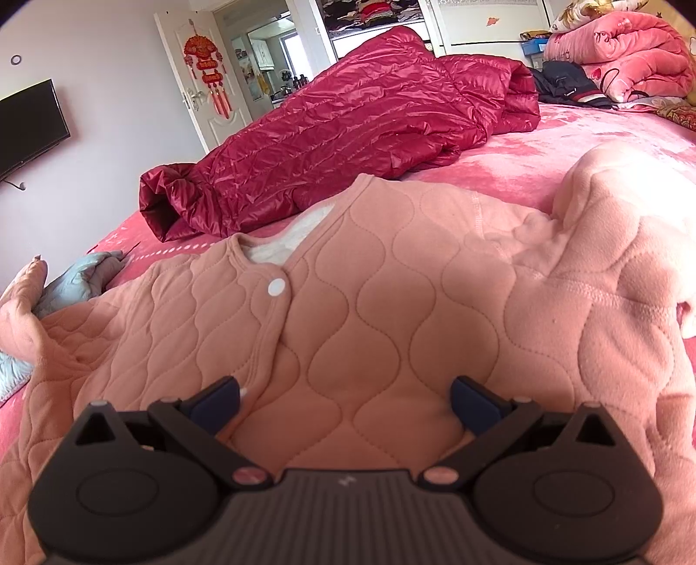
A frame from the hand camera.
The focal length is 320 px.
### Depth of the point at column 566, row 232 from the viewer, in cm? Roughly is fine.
About 15 centimeters.

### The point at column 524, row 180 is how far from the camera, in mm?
About 288 millimeters.

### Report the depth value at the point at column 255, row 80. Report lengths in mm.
About 2745 millimeters.

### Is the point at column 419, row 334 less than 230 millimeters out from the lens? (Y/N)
Y.

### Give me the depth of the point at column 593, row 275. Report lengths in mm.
About 115 millimeters.

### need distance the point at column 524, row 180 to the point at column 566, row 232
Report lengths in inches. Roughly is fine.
About 7 inches.

